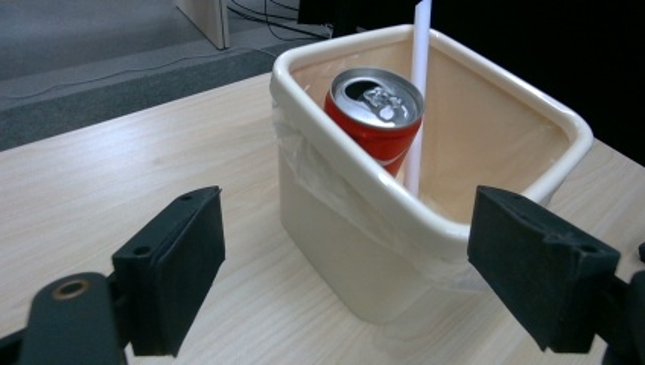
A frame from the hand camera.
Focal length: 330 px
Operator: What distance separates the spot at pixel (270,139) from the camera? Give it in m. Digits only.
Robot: 0.372
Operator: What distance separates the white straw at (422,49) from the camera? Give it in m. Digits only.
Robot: 0.255
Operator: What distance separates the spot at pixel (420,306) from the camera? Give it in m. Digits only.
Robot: 0.270
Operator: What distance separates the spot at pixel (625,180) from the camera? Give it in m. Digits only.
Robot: 0.406
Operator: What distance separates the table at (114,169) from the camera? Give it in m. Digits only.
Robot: 0.318
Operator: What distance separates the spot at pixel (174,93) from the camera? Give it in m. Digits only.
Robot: 1.405
